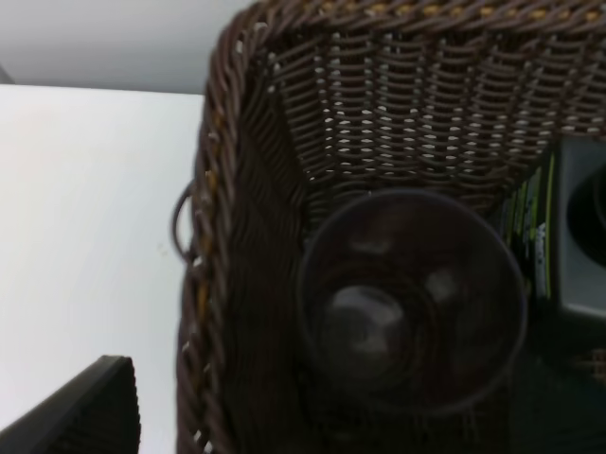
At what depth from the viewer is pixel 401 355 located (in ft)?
0.860

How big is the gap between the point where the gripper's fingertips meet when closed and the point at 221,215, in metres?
0.082

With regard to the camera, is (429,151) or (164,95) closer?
(429,151)

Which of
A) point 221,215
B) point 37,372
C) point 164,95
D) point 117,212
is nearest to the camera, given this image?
point 221,215

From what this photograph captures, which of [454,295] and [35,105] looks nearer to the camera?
[454,295]

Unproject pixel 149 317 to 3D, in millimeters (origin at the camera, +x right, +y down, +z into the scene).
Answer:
(-77, 42, 282)

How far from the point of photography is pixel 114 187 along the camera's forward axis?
0.303 metres

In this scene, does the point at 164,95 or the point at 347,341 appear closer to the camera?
the point at 347,341

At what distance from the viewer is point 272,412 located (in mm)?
223

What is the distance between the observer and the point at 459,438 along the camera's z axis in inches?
9.88

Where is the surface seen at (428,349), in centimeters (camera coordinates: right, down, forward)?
(5.4, 5.4, 26.0)

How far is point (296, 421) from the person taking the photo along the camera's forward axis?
249mm

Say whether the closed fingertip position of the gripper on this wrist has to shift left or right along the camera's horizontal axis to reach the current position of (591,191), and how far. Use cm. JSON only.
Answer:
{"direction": "right", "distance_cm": 8.2}

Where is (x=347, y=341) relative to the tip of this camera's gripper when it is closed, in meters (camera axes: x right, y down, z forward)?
(0.015, 0.021, 0.140)

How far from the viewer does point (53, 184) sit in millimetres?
302

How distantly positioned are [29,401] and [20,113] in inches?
6.04

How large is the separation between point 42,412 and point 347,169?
0.215m

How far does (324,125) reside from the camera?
0.873 feet

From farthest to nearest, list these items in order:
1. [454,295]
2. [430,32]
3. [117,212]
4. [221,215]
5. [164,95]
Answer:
[164,95] > [117,212] > [454,295] > [430,32] > [221,215]

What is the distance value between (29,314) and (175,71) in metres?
0.156

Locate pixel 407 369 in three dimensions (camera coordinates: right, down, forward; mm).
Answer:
(45, 62, 260)

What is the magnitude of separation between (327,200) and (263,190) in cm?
6.2

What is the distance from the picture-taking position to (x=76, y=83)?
346 mm

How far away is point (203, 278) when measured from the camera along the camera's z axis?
0.599 feet

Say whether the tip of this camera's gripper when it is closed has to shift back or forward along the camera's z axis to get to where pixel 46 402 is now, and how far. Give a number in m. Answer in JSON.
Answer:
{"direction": "back", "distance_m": 0.026}

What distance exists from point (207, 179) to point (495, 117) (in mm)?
138

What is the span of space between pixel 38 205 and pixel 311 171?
142 mm
